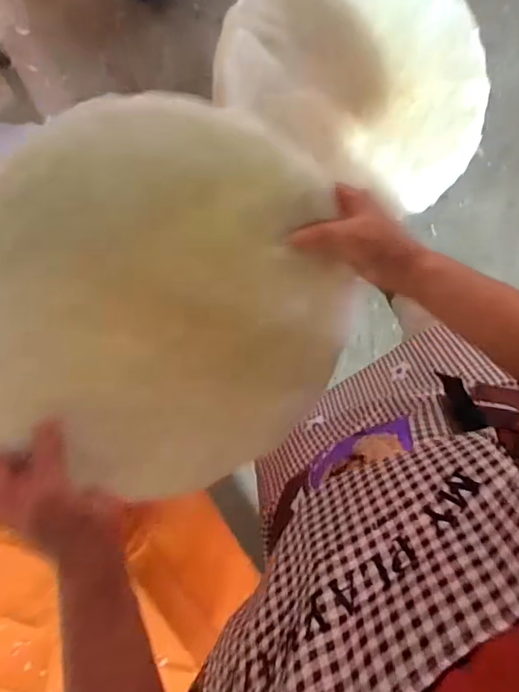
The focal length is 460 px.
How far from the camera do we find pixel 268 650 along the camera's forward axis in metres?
0.300

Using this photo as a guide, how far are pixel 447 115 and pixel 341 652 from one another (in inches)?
24.15

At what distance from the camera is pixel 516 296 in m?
0.371

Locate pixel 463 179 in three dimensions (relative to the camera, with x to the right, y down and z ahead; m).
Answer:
(0.546, -0.455, 1.119)

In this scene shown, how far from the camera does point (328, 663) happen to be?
25.1cm

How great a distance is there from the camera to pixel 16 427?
443 millimetres

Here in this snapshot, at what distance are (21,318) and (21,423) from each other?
3.63 inches

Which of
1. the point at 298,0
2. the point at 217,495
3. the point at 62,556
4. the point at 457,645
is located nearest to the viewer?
the point at 457,645

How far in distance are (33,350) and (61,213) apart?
128 mm

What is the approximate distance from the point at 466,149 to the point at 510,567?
0.558 m

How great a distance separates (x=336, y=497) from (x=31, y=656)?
50.6 cm

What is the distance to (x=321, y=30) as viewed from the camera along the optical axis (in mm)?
554

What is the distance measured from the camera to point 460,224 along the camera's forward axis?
3.748 feet

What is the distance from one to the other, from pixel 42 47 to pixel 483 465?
1.425 m

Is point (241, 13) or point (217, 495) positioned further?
point (217, 495)

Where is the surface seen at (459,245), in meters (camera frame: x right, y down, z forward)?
(0.536, -0.282, 1.154)

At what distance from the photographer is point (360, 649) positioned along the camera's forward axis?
243 millimetres

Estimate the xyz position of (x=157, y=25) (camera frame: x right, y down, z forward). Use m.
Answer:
(-0.266, -0.859, 1.100)

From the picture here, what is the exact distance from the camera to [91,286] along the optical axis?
463 millimetres

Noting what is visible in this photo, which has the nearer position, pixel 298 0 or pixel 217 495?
pixel 298 0

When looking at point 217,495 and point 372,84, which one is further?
point 217,495

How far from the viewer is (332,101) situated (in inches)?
22.97

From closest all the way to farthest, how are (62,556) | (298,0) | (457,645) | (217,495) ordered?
1. (457,645)
2. (62,556)
3. (298,0)
4. (217,495)
